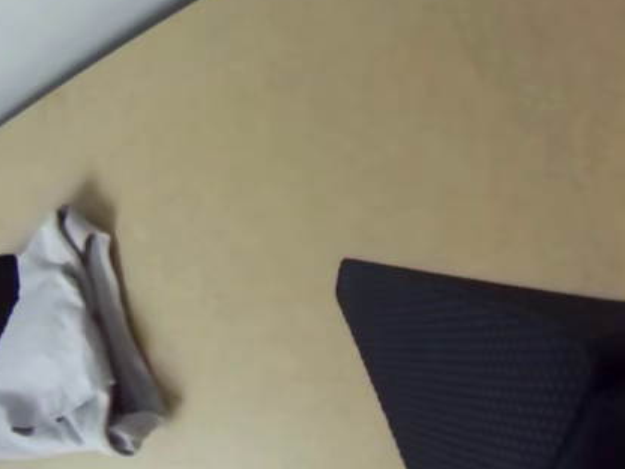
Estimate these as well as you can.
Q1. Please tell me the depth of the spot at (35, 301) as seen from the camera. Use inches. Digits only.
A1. 16.4

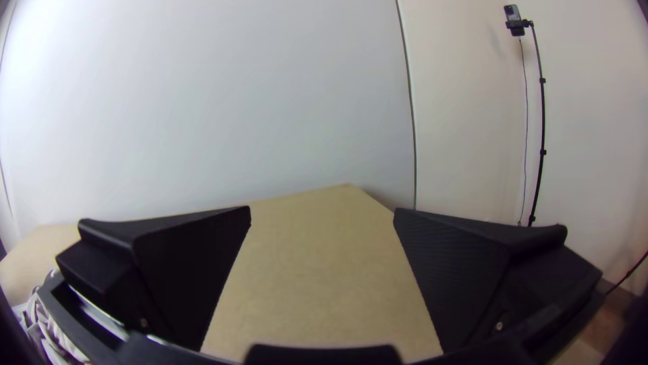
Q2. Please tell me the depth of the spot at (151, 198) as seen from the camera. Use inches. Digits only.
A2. 19.3

